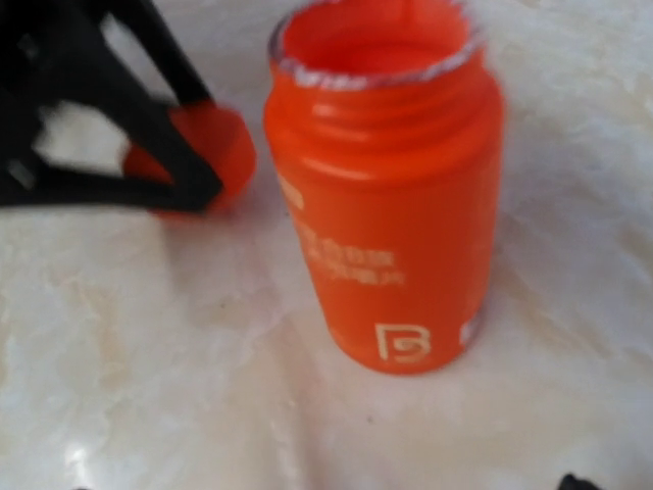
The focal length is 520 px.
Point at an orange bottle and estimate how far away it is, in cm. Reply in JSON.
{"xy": [384, 111], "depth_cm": 8.5}
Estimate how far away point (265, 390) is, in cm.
16.2
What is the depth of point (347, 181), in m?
0.094
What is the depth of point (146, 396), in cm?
16.7
